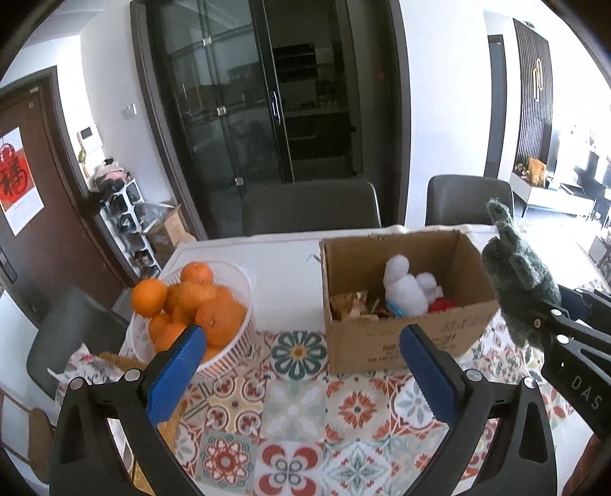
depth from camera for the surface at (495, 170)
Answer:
2.13m
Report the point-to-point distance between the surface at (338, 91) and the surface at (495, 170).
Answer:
2.38m
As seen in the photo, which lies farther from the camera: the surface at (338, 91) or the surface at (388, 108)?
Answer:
the surface at (338, 91)
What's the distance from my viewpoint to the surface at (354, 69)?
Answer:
1.07m
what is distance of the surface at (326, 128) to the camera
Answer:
2.77m
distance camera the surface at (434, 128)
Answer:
1.06m
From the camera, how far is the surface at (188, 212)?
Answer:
1.55m
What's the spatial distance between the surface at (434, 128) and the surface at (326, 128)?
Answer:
2.02m
